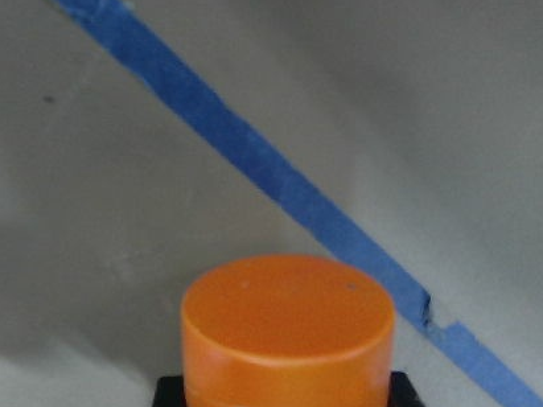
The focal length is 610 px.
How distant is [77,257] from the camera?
14.9 cm

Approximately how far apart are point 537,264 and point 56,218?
13.5 cm

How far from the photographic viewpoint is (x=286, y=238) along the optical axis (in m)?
0.161

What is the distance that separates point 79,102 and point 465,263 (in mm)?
114

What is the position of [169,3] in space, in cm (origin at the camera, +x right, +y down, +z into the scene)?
(-2.2, -4.4, 13.3)

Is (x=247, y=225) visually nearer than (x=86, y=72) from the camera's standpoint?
No

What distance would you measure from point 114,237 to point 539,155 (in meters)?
0.115

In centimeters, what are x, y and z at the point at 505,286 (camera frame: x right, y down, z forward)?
(6.8, 2.4, 18.4)

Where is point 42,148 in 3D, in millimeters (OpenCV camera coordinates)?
(-52, -13, 138)

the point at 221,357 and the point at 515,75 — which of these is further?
the point at 515,75

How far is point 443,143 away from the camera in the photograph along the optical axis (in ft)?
0.532

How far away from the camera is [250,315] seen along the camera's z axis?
5.23 inches

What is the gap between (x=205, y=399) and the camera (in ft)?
0.419

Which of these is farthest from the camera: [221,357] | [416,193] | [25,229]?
[416,193]

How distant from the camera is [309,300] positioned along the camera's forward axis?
139mm

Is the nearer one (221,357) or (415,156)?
(221,357)

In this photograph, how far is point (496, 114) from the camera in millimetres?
163

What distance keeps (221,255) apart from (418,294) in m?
0.059

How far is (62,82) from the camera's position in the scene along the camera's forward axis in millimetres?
133

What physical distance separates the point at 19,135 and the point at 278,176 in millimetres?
62

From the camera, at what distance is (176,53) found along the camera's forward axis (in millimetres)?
138

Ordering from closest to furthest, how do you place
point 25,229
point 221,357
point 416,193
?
1. point 221,357
2. point 25,229
3. point 416,193

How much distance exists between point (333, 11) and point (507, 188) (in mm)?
71
